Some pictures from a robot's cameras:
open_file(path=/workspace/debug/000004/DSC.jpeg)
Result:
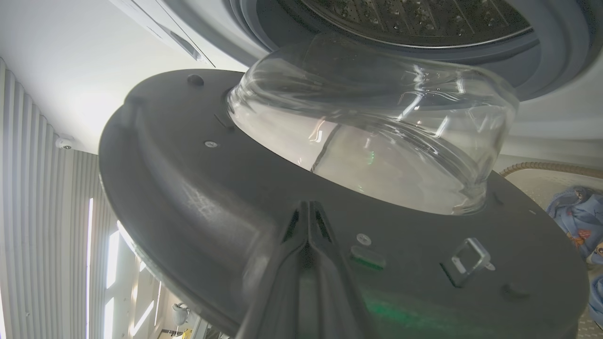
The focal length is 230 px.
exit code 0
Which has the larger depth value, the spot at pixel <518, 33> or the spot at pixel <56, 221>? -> That would be the spot at pixel <56, 221>.
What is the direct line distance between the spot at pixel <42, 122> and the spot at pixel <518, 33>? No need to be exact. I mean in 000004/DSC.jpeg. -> My estimate is 90 inches.
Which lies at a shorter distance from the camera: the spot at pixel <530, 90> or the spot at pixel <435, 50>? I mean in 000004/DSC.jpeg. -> the spot at pixel <530, 90>
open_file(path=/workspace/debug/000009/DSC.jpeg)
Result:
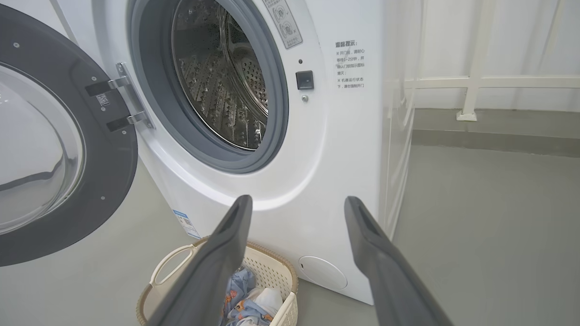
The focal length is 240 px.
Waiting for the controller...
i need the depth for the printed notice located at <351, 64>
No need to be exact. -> Somewhere near 10 inches.
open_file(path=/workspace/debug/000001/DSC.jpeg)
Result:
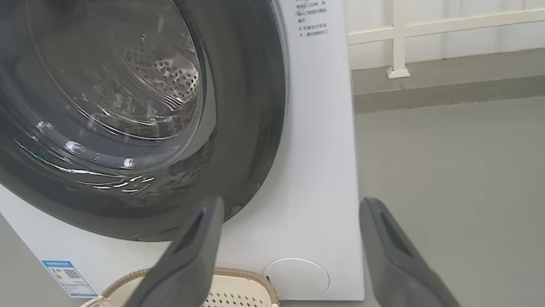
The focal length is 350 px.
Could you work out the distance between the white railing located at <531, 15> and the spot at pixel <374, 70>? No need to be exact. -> Just about 21 inches.
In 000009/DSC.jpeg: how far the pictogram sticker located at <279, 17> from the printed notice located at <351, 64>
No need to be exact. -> They're about 4 inches apart.
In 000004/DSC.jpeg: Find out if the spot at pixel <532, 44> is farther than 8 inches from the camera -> Yes.
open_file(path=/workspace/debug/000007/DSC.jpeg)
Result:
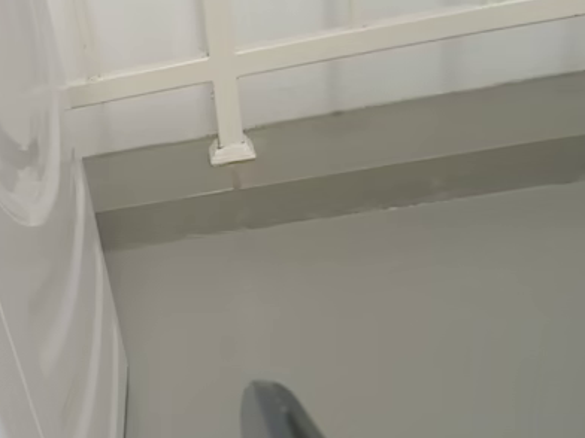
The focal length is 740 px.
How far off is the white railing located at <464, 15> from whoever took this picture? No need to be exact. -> 51 inches, roughly.
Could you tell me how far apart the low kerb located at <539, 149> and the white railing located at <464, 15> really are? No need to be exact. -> Looks like 9 inches.
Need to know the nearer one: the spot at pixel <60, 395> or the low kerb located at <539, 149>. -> The spot at pixel <60, 395>, by the look of it.
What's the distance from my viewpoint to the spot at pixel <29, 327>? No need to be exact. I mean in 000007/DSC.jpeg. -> Roughly 17 inches from the viewpoint.
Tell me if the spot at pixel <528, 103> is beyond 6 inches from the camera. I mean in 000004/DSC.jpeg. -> Yes.
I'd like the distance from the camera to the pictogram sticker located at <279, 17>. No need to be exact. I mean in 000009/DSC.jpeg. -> The depth is 11 inches.
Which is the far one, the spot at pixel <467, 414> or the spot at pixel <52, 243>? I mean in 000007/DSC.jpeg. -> It would be the spot at pixel <467, 414>.
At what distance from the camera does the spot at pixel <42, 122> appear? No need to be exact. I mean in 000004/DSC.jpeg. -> It's 56 inches away.
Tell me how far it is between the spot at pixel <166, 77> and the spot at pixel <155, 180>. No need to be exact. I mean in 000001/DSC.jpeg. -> approx 5 inches
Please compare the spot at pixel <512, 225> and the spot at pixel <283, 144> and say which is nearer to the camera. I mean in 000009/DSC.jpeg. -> The spot at pixel <283, 144> is the nearer one.
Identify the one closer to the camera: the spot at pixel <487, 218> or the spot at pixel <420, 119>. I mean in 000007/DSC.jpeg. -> The spot at pixel <487, 218>, I think.
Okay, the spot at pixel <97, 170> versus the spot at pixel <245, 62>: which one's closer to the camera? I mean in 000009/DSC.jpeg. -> The spot at pixel <97, 170> is in front.
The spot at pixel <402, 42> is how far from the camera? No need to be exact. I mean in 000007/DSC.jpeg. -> It's 51 inches away.
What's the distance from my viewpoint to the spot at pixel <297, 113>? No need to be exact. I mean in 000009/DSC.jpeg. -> Close to 13 inches.
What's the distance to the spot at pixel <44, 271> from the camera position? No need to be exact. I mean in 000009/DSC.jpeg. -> That's 30 inches.
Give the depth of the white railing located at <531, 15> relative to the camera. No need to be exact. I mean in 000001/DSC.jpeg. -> It's 44 inches away.
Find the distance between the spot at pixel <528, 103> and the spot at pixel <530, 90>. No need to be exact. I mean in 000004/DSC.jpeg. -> Just about 1 inch.
